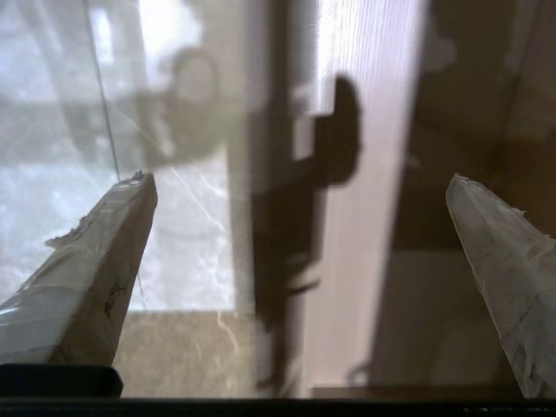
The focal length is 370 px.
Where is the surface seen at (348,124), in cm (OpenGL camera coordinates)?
(5.7, 6.8, -30.1)

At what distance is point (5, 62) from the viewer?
516 millimetres

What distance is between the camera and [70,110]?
1.805 feet

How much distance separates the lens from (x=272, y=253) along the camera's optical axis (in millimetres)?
362

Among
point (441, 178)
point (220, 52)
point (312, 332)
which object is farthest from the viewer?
point (220, 52)

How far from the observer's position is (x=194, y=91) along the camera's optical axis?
21.64 inches

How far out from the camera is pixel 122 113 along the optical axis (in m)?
0.558

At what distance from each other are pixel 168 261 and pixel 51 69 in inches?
14.04

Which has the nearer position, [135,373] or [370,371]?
[370,371]

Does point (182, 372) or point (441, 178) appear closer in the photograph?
point (441, 178)

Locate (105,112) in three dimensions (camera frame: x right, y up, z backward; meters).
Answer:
(-0.261, 0.145, -0.555)

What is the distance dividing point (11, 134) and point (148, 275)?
320mm

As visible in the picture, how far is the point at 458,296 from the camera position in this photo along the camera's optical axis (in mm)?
392

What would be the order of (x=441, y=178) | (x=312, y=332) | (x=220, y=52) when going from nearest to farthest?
(x=441, y=178)
(x=312, y=332)
(x=220, y=52)

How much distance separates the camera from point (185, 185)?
0.615 metres

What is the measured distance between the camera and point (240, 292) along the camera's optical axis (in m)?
0.724

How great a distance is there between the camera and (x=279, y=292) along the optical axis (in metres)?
0.384

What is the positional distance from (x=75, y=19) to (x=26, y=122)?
17.2 centimetres

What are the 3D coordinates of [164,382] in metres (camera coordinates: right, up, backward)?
(-0.184, -0.281, -0.594)

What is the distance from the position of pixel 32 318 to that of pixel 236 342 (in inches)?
25.08

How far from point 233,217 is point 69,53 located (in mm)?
346

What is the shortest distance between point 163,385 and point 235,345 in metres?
0.135

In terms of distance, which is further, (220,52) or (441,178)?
(220,52)
